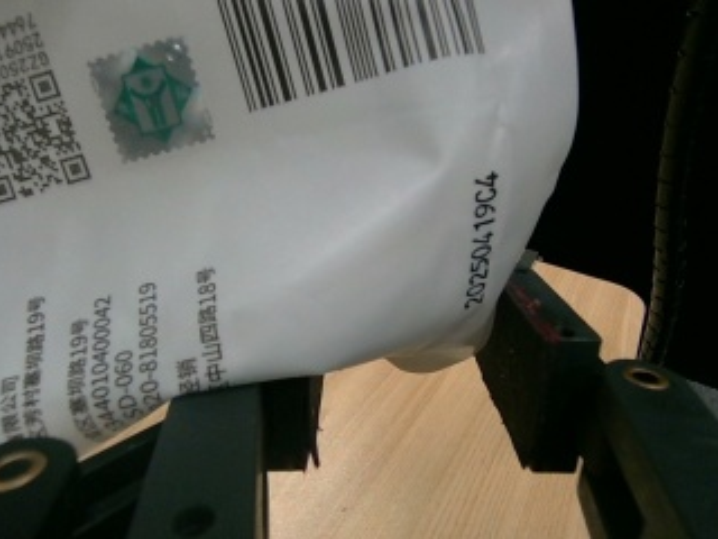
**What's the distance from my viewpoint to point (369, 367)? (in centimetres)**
Around 28.1 cm.

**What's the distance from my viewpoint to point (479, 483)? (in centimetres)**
Around 21.8 cm.

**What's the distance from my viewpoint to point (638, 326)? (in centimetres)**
Around 31.9 cm.

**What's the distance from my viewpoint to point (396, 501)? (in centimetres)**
Around 20.9 cm.

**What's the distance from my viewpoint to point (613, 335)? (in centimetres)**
Around 31.1 cm.

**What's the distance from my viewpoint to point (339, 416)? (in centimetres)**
Around 24.8 cm.

